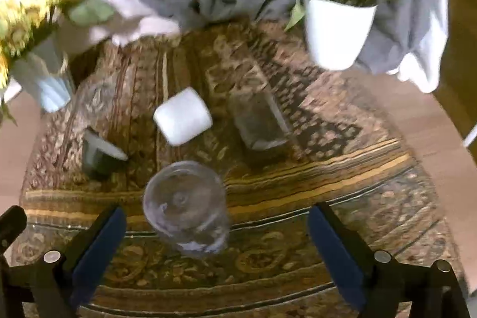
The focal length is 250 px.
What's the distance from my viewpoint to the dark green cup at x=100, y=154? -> ~0.306 m.
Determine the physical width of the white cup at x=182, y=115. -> ~0.071 m.
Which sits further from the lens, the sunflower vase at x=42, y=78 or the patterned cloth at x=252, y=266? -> The sunflower vase.
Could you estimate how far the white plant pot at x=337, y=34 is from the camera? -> ~0.375 m.
